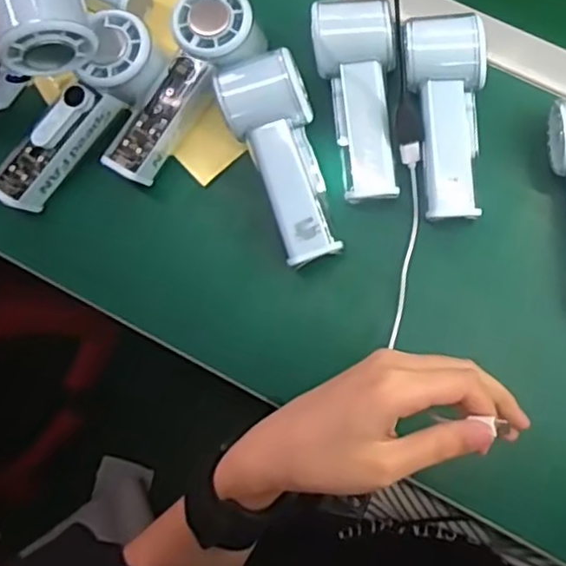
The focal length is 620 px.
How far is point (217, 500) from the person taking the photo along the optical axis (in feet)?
1.250

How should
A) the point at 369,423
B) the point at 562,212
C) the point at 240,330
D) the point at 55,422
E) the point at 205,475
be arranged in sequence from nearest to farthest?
the point at 369,423, the point at 205,475, the point at 562,212, the point at 240,330, the point at 55,422

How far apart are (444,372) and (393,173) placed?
167 mm

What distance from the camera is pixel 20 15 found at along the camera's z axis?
15.87 inches

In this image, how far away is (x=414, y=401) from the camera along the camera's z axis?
0.325m

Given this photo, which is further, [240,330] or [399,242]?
[240,330]

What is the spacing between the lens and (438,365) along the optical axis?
1.099ft

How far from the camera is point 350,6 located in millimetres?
425

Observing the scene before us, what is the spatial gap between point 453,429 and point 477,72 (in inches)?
9.55

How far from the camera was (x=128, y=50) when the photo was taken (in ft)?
1.464

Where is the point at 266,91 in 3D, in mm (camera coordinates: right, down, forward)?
(-12, -134, 431)

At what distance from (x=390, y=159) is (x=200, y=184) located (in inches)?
5.75

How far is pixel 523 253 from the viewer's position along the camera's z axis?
0.444m

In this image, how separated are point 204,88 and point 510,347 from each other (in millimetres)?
297

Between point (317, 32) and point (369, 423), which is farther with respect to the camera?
point (317, 32)

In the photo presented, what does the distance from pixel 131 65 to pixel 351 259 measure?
0.685 ft

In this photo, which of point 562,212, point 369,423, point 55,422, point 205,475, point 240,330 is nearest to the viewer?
point 369,423

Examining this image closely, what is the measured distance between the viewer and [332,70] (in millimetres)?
438

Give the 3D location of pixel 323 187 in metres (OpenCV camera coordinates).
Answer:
(0.030, -0.070, 0.454)

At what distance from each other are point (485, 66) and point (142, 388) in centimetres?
98.1

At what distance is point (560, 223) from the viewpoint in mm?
432

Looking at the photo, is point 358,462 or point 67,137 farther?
point 67,137

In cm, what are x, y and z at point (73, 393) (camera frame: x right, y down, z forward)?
(-32.1, 16.2, 117.5)
